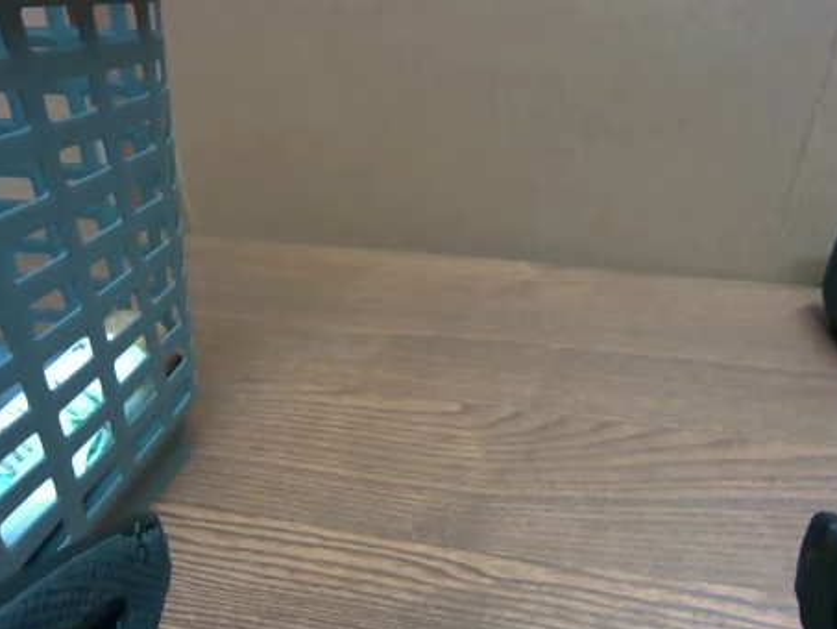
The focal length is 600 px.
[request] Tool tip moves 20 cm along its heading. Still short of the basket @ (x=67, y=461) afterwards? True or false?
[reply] False.
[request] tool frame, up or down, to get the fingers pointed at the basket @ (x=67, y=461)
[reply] Go down.
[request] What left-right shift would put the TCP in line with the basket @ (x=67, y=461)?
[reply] That's 16.0 cm left.
